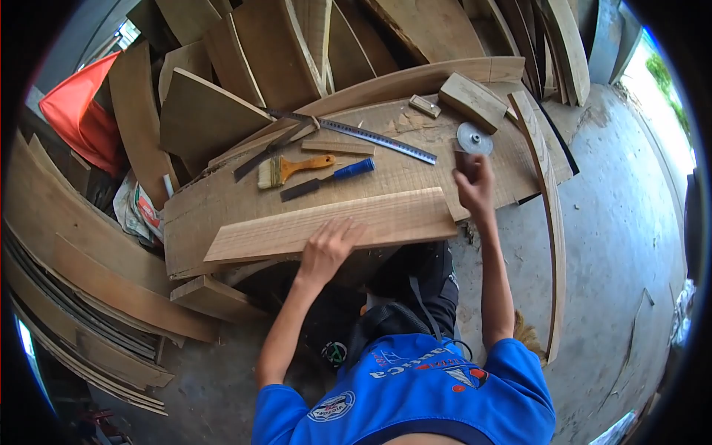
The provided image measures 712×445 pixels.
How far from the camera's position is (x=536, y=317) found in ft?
1.88

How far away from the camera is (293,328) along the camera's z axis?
0.34 m

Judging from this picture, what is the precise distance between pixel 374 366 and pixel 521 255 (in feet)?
2.20

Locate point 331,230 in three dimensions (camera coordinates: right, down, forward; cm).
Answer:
(-3.8, 0.6, 39.3)

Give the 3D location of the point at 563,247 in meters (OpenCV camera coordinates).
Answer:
(0.575, 0.056, 0.423)

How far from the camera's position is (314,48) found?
426 millimetres

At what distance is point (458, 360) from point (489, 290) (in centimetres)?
12.8

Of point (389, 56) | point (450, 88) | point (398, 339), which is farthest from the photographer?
point (389, 56)

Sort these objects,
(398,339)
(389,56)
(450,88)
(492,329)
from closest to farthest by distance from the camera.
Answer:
(492,329) < (398,339) < (450,88) < (389,56)

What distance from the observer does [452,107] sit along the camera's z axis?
0.46 metres

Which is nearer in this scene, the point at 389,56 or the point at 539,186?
the point at 539,186

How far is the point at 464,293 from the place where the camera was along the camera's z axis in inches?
26.25

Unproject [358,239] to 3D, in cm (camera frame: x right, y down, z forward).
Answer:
(0.8, 2.0, 38.4)

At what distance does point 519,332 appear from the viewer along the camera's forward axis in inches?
21.50

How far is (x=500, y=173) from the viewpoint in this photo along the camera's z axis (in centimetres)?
44.2

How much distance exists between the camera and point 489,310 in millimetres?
313

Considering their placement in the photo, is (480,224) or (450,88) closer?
(480,224)

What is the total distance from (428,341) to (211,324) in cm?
82.8

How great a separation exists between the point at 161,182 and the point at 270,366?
0.76 meters

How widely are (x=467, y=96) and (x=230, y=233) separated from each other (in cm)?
64.2

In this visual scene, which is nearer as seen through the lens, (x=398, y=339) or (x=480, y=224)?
(x=480, y=224)

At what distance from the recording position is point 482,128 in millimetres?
450

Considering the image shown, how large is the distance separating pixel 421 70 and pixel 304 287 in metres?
0.56
